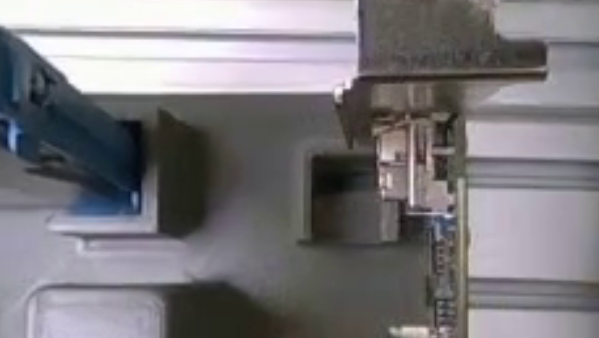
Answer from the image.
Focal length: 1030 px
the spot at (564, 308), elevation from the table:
0 millimeters
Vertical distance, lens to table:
340 millimeters
